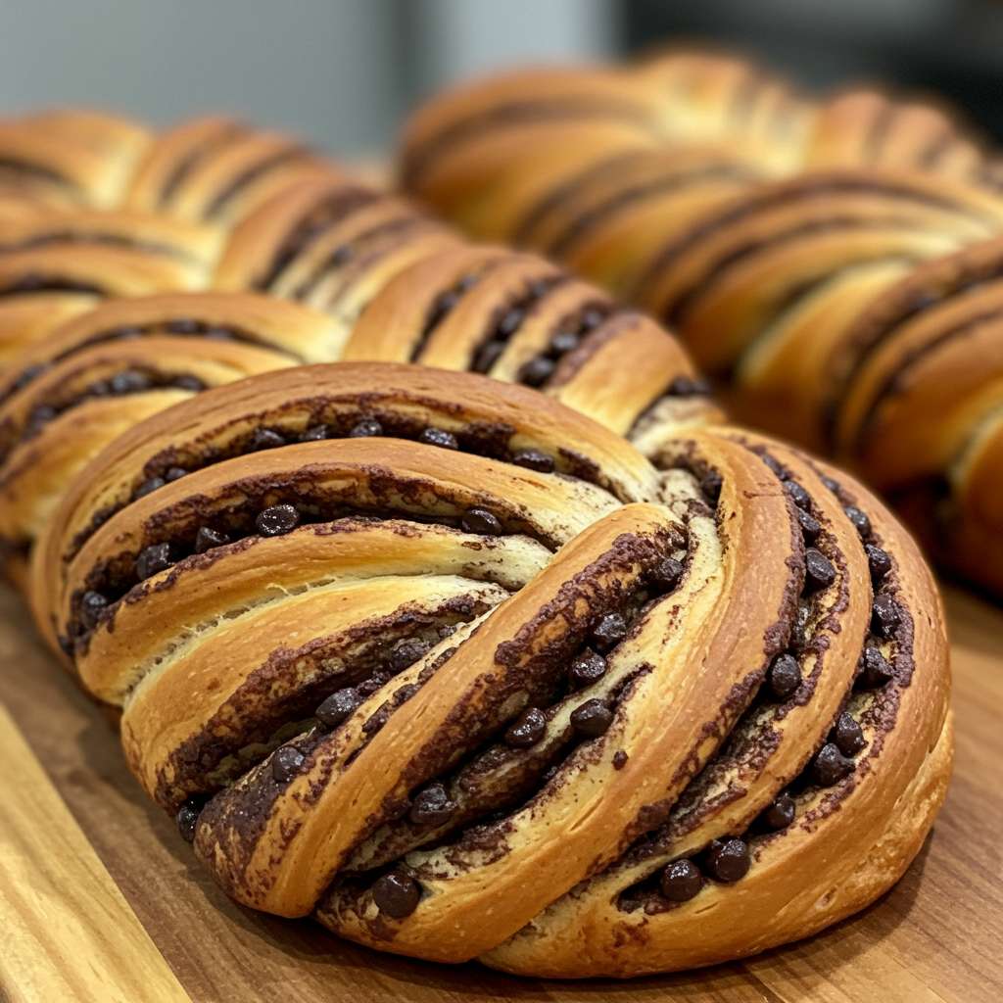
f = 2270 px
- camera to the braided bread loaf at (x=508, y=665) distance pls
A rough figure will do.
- About 321 millimetres from the camera.
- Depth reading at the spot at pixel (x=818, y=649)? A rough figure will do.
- 329 millimetres from the camera.
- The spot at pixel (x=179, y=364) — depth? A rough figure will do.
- The camera is 385 millimetres from the spot at pixel (x=179, y=364).
